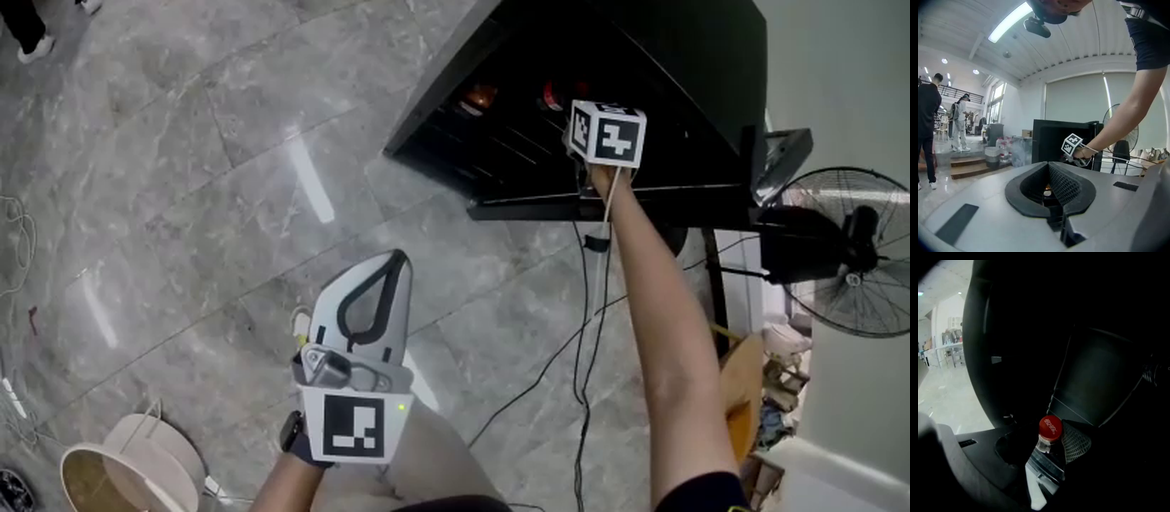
Q1. Of point column 1111, row 377 and point column 1095, row 390, which one is farther from the camera?
A1. point column 1095, row 390

Q2. Tell me how far into the scene point column 1104, row 365 sits, measured from the camera. Report lengths in centimetres. Leave out the unit.
A2. 18.8

Q3. Distance from point column 1111, row 369 to point column 1090, row 405 in centimetres? Leave out the unit.
A3. 15.5

Q4. Which of point column 1111, row 369 and point column 1090, row 405 is the camera farther from?
A4. point column 1090, row 405

Q5. Does point column 1113, row 358 or point column 1079, row 420 sit farther from the camera?
A5. point column 1079, row 420

